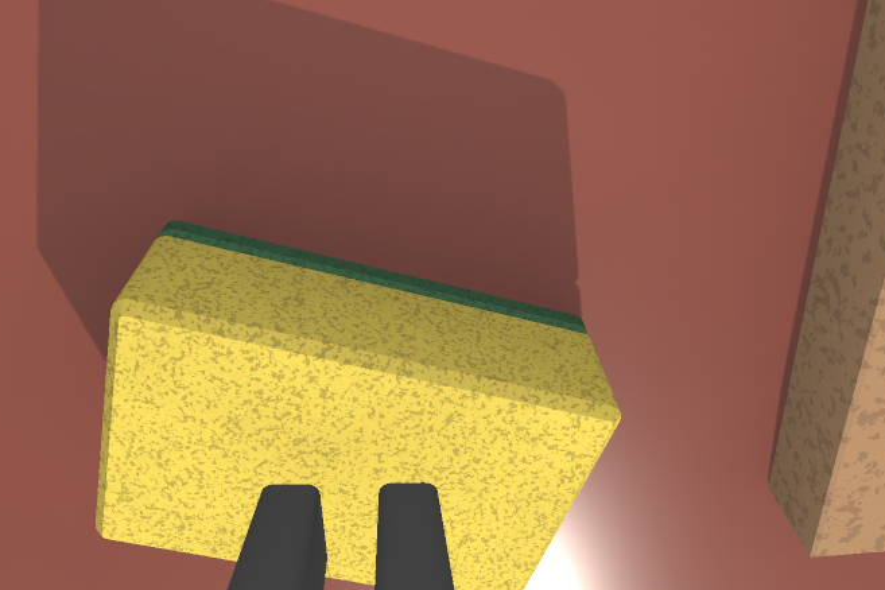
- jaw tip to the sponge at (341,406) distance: 0.023 metres
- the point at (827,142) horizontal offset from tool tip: Right: 0.088 metres
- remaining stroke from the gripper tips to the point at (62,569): 0.055 metres
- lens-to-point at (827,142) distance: 0.133 metres
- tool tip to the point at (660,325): 0.085 metres
